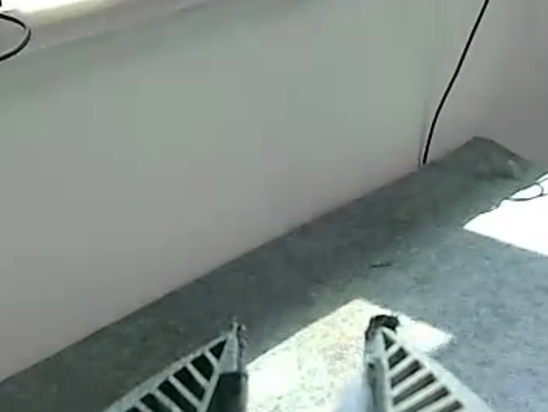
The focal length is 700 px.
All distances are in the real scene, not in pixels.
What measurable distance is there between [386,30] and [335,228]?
183mm

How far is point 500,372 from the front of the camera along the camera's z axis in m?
0.487

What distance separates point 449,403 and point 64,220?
437mm

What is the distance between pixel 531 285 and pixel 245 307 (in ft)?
0.759

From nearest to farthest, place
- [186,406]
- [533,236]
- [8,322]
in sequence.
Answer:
[186,406], [8,322], [533,236]

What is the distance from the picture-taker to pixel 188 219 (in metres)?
0.577

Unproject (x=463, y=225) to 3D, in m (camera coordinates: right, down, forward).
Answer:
(0.174, 0.018, 0.644)

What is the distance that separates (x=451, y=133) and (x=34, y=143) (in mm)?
453

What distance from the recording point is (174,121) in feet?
1.747

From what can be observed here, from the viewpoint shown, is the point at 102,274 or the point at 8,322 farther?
the point at 102,274

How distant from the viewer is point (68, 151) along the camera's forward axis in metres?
0.487

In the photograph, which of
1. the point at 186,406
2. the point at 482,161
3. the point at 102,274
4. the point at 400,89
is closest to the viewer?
the point at 186,406

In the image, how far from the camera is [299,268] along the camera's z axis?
2.001ft

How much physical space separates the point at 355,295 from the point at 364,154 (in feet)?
0.552

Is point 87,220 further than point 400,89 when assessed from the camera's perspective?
No

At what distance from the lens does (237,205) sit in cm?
60.6

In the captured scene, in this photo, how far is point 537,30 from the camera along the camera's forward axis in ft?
2.522

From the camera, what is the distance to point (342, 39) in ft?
1.997

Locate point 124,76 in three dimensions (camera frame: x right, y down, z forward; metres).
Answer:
(-0.104, -0.090, 0.492)

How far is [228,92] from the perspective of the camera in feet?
1.817

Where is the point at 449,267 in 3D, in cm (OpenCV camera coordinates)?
(14.9, 5.2, 59.4)

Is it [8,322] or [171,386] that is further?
[8,322]

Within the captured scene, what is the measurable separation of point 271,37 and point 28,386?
325mm
